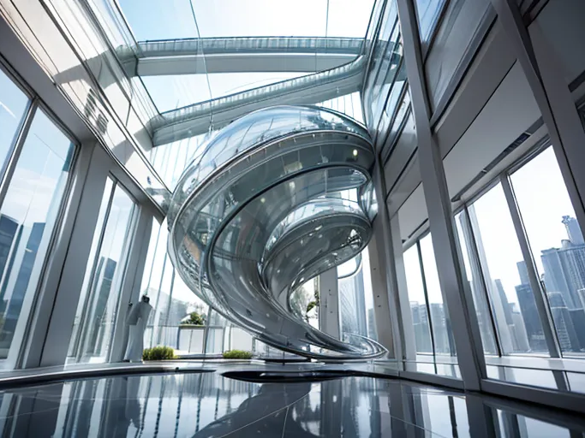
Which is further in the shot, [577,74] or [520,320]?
[520,320]

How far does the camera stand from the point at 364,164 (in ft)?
21.2

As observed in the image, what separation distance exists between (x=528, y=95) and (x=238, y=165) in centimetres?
391

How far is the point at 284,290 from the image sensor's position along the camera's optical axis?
27.8ft

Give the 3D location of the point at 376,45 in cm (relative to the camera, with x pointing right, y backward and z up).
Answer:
(213, -785, 441)

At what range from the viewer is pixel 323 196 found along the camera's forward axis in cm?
722

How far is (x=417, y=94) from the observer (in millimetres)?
4153

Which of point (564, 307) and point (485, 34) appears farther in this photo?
point (564, 307)

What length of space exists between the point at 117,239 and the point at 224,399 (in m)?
6.72

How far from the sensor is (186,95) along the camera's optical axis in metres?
8.19

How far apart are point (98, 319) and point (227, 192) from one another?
4931mm

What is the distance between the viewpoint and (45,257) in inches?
216

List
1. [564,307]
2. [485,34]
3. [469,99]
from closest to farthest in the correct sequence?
[485,34] < [469,99] < [564,307]

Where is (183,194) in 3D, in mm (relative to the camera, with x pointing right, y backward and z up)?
(-1804, -5045, 405)

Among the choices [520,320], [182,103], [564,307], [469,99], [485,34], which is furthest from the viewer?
[182,103]

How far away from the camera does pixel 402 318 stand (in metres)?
6.13

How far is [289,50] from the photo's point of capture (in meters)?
8.57

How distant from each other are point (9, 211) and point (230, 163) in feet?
11.4

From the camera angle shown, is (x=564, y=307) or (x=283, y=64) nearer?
(x=564, y=307)

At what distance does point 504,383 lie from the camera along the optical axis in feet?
8.05

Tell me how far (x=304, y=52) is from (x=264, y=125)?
4903 millimetres

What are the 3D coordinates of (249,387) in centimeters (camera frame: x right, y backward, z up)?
(-43, -308, -170)

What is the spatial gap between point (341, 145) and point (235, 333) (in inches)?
321
